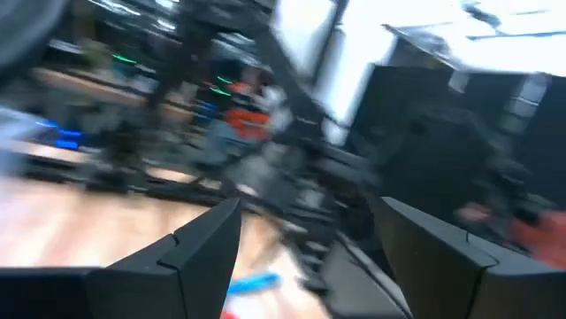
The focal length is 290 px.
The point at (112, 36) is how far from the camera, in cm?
about 281.2 centimeters
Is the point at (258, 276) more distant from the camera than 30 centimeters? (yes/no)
yes
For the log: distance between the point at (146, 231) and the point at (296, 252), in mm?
about 292 millimeters
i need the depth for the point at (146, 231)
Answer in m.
about 0.489 meters
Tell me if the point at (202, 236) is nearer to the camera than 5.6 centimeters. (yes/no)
no
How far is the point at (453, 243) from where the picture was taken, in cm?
about 6.8 centimeters
